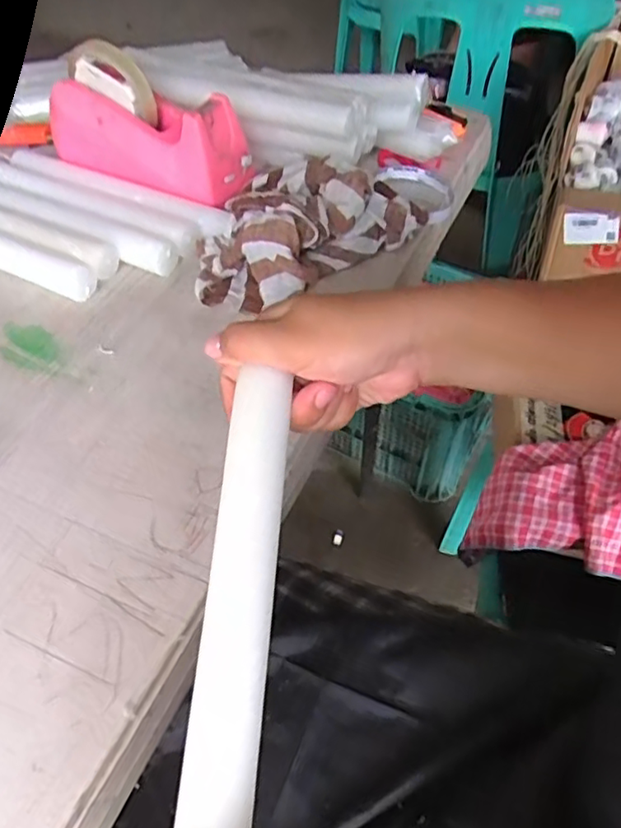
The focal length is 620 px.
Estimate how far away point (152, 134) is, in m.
0.517
